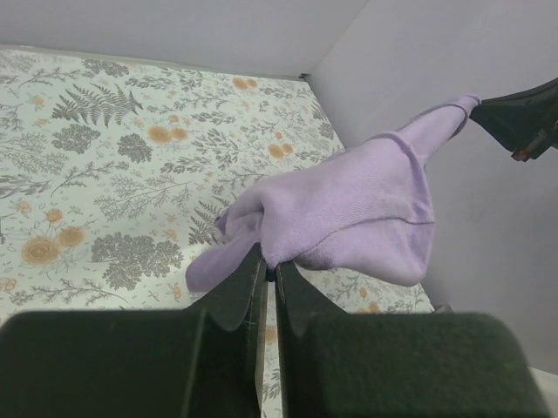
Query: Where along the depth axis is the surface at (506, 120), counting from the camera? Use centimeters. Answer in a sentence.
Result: Seen from the camera, the surface at (506, 120) lies at a depth of 41.1 centimeters.
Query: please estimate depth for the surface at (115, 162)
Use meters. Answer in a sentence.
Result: From where the picture was taken, the surface at (115, 162) is about 0.563 meters away.
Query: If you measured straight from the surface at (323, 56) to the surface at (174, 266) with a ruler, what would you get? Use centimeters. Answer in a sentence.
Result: As the crow flies, the surface at (323, 56) to the surface at (174, 266) is 75.7 centimeters.
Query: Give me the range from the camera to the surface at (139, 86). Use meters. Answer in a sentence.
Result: From where the picture was taken, the surface at (139, 86) is about 0.668 meters away.
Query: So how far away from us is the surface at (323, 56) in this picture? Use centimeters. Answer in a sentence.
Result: From the viewpoint of this photo, the surface at (323, 56) is 97.9 centimeters away.
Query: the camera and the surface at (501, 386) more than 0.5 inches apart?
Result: yes
